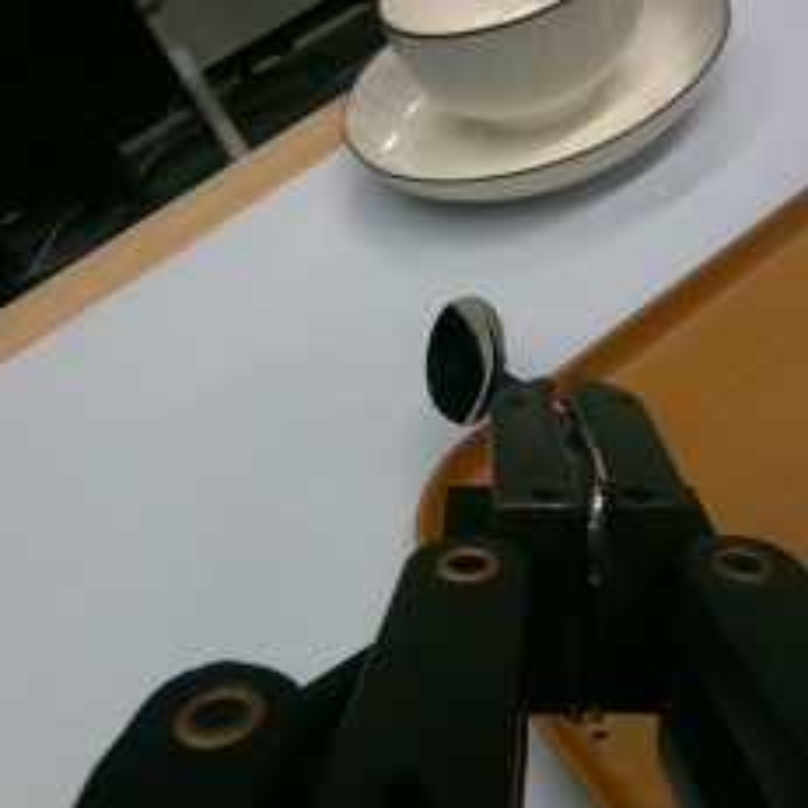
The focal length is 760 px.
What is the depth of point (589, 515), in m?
0.085
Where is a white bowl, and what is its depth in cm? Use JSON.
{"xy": [508, 61], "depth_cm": 29.5}
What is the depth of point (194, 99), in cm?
158.3
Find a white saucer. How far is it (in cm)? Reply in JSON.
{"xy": [442, 155], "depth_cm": 36.1}
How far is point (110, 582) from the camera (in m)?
0.273
